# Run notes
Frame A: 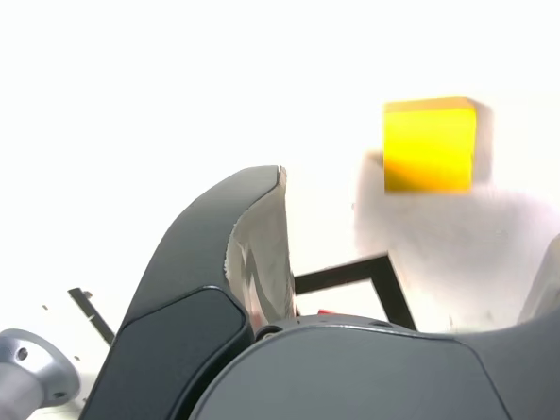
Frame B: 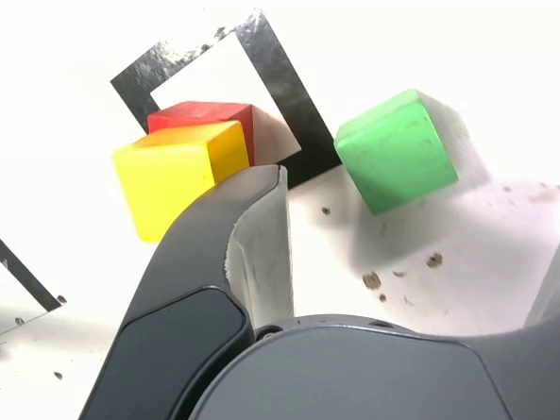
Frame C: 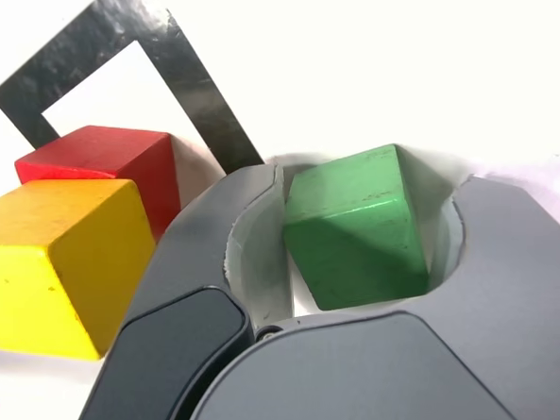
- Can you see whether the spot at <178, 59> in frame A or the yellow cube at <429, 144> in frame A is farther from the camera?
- The spot at <178, 59> in frame A
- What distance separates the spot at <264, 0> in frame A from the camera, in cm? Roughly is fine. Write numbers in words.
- Twenty centimetres
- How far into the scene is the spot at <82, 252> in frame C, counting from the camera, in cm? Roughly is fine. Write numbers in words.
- Ten centimetres
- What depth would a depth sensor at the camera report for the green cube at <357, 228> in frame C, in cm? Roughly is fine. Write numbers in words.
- Eleven centimetres
